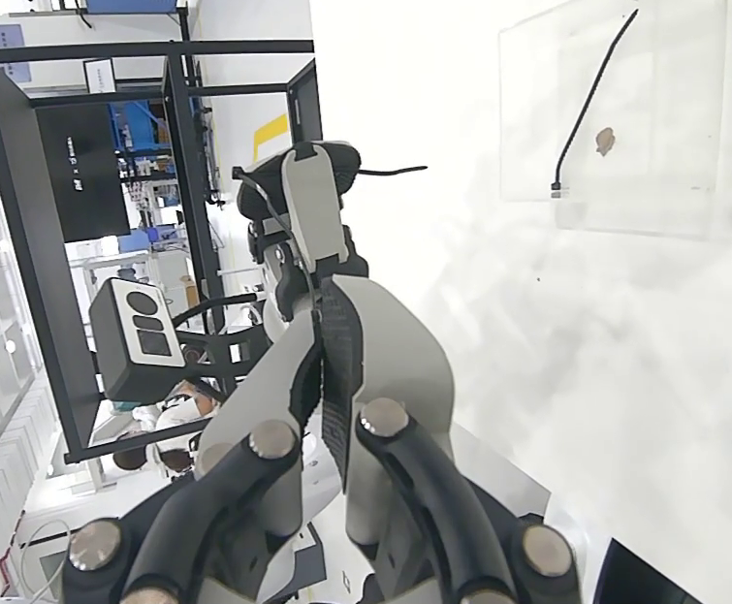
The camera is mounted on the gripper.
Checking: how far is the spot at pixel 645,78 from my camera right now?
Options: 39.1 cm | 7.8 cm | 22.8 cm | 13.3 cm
22.8 cm
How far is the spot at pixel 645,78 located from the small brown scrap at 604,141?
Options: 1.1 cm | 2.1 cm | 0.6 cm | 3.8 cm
3.8 cm
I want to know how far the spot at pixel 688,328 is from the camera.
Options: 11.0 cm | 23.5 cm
23.5 cm
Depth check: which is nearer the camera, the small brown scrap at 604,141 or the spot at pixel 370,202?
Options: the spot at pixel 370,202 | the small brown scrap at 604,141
the small brown scrap at 604,141
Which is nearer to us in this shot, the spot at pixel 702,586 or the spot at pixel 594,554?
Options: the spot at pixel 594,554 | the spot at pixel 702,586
the spot at pixel 702,586
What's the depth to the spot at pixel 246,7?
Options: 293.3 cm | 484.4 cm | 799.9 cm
293.3 cm
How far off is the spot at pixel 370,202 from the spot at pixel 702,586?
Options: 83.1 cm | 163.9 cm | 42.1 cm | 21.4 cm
42.1 cm
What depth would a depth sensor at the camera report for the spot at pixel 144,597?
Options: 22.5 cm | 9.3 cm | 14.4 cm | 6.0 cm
6.0 cm
